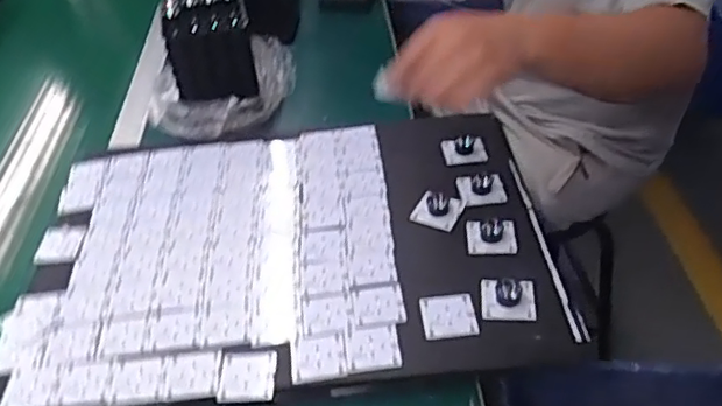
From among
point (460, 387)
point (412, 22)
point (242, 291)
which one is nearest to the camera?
point (460, 387)

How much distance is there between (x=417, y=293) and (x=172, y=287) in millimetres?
224

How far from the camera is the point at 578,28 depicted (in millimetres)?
680

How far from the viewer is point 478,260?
0.64 m

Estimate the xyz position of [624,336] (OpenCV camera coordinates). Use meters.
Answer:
(0.591, 0.299, 1.554)

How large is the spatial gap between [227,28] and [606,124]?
22.88 inches

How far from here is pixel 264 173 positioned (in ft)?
2.52

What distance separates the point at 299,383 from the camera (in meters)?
0.55

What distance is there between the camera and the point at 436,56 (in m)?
0.61

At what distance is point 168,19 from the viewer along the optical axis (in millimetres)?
807

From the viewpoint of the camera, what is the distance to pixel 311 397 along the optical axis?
55.8cm

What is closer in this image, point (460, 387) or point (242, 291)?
point (460, 387)

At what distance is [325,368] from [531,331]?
0.17 metres

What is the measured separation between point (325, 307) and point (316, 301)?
0.42 inches

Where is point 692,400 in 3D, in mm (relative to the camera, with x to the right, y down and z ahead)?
(531, 316, 1111)

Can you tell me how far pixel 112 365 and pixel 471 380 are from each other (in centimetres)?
29.7

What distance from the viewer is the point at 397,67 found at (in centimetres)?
63.4

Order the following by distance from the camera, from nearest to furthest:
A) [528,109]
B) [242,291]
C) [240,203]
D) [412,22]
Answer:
[242,291], [240,203], [528,109], [412,22]

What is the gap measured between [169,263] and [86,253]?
3.68 inches

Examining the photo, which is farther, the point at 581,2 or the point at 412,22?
the point at 412,22

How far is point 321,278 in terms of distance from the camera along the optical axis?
0.64 m

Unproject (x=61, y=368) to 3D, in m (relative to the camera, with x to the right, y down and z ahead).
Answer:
(-0.251, 0.138, 0.581)

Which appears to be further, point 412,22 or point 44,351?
point 412,22
